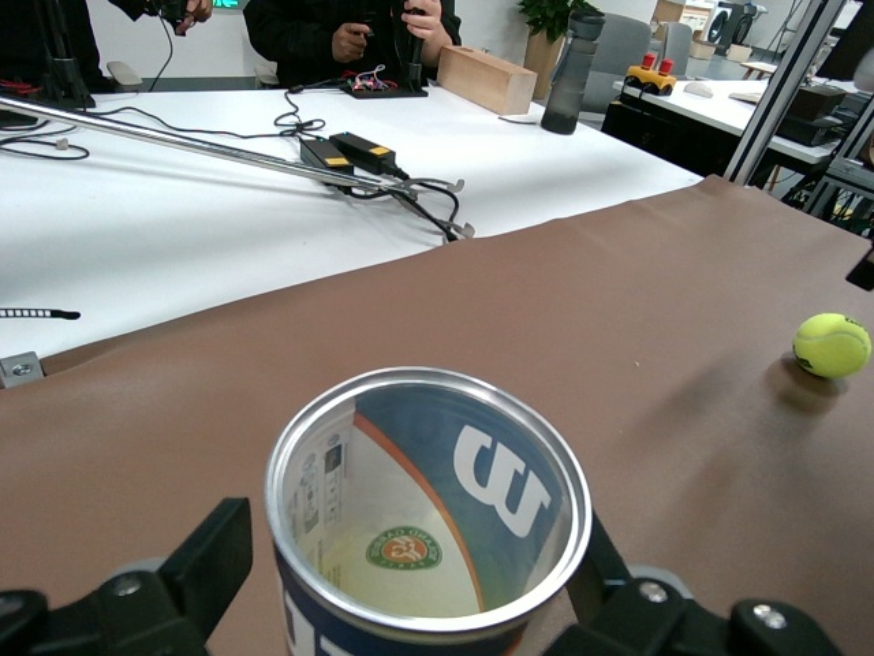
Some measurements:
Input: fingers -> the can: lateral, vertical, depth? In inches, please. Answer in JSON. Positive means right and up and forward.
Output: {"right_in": 0.3, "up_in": 0.3, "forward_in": 0.2}
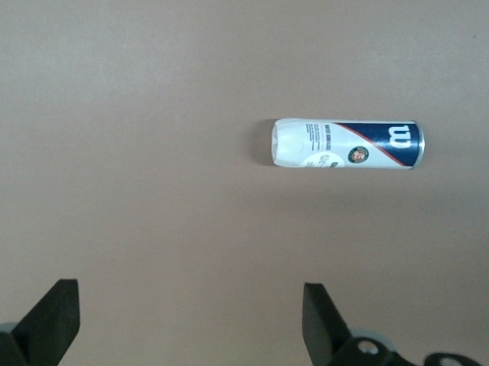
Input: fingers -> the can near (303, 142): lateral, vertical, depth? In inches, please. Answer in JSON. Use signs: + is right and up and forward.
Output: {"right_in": 5.3, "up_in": 2.2, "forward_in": 15.3}
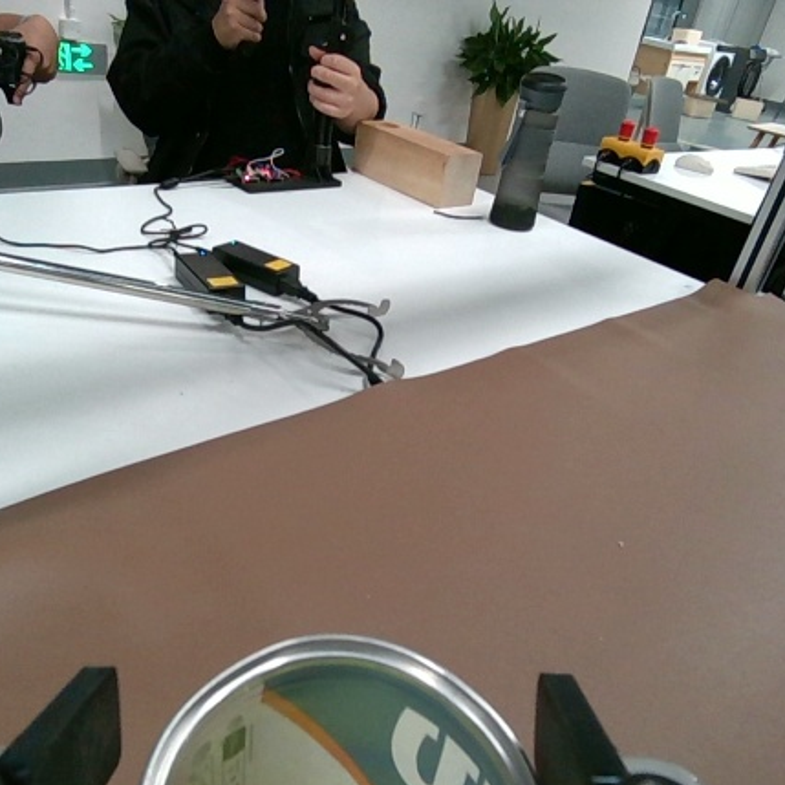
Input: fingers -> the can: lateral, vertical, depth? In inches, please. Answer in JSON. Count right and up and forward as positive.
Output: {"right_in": 0.1, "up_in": -0.4, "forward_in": 0.2}
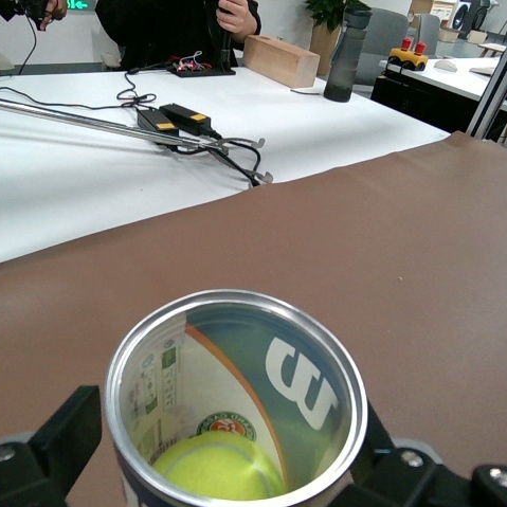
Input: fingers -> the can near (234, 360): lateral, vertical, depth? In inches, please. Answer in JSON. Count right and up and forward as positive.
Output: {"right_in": 0.2, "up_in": 0.8, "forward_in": 0.2}
